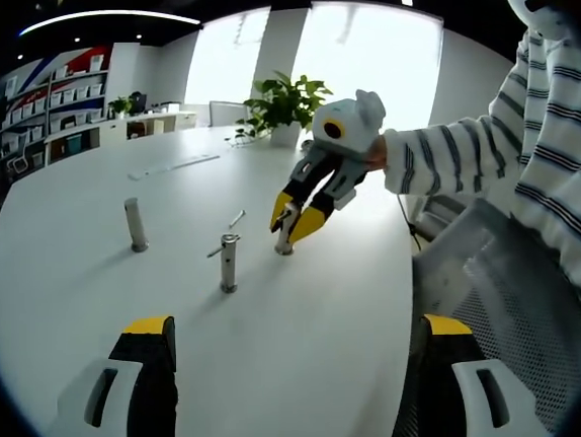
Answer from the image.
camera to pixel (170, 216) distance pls 30.1 cm
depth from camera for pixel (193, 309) 17.5 cm
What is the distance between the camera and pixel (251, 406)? 10.9 cm
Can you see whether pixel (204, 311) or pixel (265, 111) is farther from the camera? pixel (265, 111)
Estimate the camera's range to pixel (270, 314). 19.1 cm
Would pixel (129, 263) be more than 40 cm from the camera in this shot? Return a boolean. false
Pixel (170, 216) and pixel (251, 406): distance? 28.5 cm
